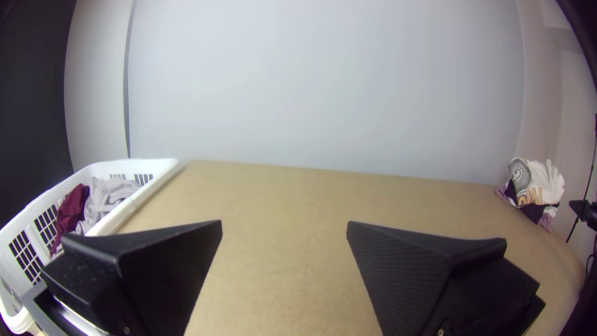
**Question:** Taking depth into account, what's the distance between point <175, 64> and point <367, 44>, in mm?
**Answer:** Approximately 631 mm

**Question:** Give me the depth of point <266, 264>. In mm, please.
**Answer:** Approximately 249 mm

**Question:** Depth of point <454, 132> from the viewer, in mm?
**Answer:** Approximately 625 mm

